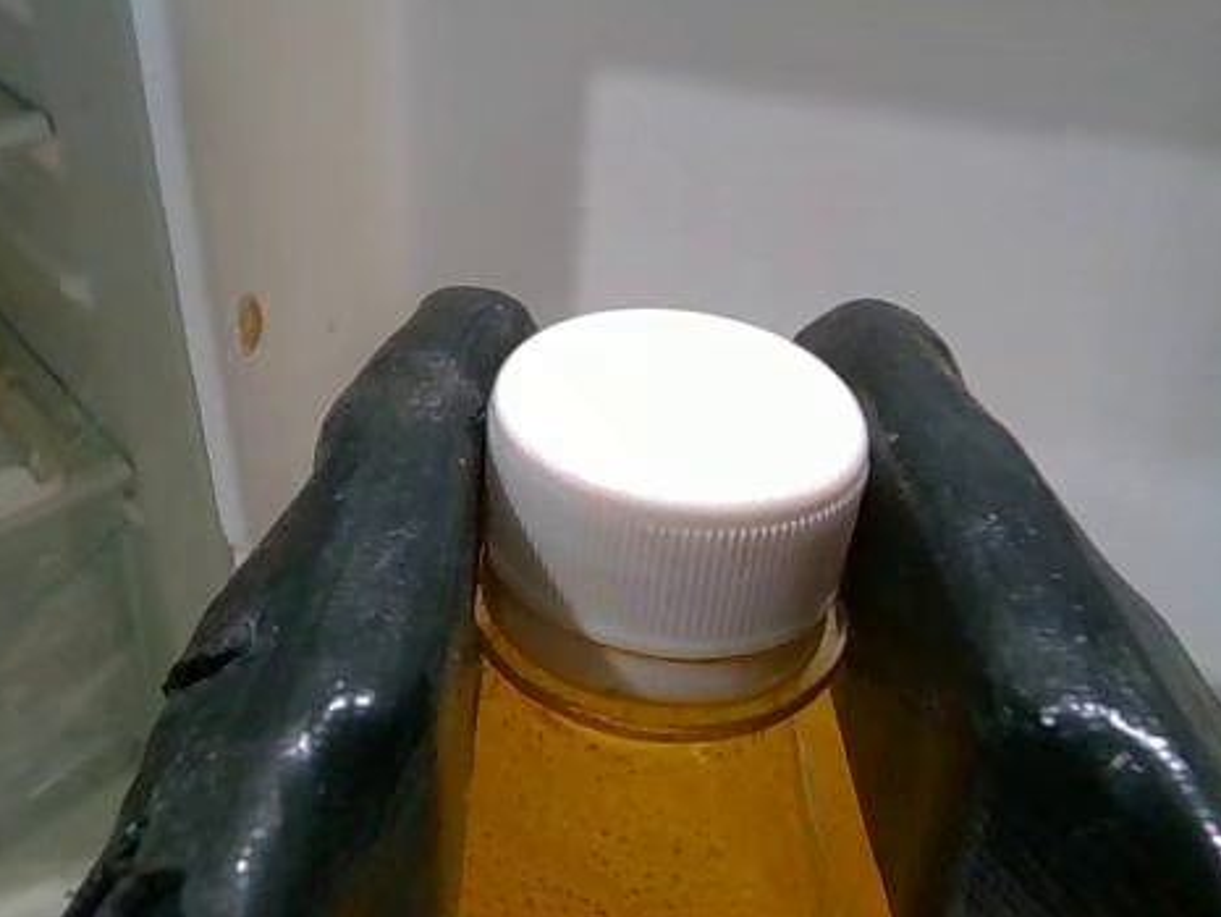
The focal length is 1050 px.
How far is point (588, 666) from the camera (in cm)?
7.2
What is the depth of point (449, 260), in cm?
32.6
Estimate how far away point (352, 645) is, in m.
0.057
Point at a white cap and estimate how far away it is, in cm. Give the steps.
Position in the image: (677, 451)
Endpoints: (495, 467), (857, 504)
Size in pixels = sqrt((857 - 495)^2 + (504 - 467)^2) = 364 px
True size ≈ 2.5 cm
Depth = focal length * true size / size in pixels = 1050 * 2.5 / 364 = 7.2 cm
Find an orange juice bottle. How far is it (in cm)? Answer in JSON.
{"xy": [664, 810], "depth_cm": 7.5}
